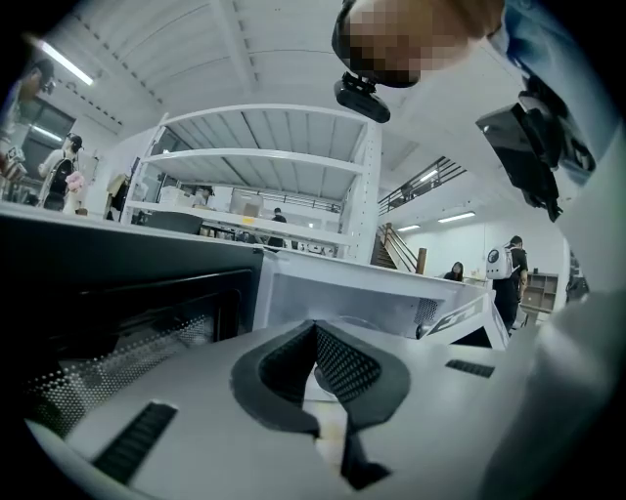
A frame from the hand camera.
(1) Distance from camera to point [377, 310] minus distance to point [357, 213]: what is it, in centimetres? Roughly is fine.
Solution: -36
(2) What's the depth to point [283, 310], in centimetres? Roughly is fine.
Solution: 42
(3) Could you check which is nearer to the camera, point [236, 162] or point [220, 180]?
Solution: point [236, 162]
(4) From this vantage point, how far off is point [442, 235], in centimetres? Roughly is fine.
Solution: 366
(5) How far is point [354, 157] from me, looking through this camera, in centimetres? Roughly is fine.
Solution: 112
